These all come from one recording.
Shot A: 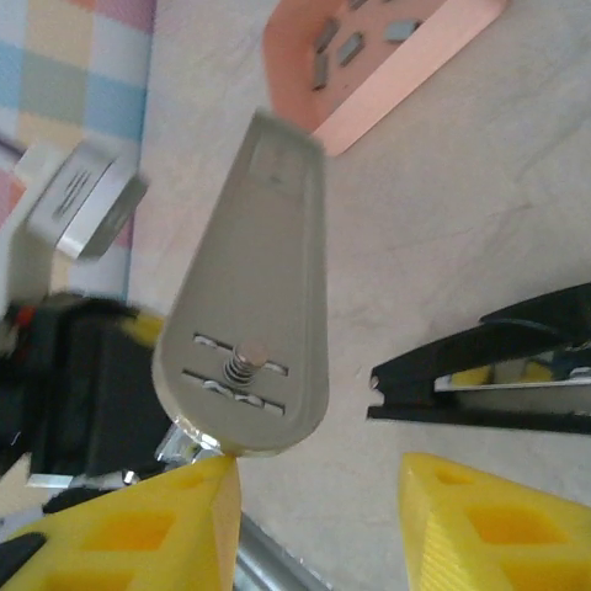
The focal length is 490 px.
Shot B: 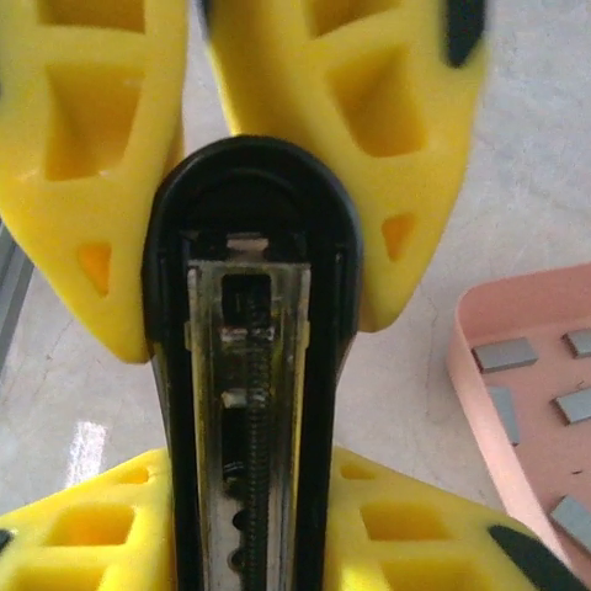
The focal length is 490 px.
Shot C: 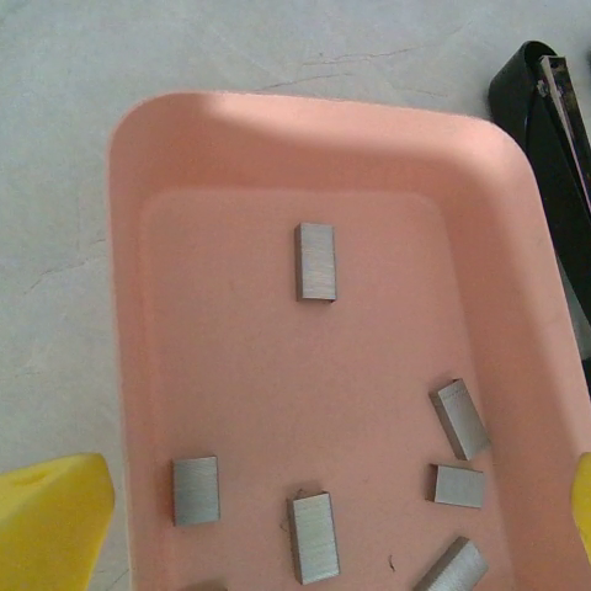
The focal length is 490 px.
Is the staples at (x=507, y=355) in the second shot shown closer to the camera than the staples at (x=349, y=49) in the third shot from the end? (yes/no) Yes
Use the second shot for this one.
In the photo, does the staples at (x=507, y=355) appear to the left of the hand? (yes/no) No
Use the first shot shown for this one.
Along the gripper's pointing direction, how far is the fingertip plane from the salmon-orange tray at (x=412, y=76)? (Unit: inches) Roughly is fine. 10
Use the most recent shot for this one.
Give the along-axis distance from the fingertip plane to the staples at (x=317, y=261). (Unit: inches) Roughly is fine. 3
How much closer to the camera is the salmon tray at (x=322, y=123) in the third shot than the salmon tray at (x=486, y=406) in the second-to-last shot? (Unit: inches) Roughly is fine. 2
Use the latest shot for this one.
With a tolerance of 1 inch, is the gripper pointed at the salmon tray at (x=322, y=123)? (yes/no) No
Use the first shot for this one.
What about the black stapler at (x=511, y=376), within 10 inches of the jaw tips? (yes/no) Yes
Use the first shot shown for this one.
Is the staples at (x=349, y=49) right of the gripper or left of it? right
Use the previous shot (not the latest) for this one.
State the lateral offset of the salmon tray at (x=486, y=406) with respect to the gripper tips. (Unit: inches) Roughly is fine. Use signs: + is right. 4
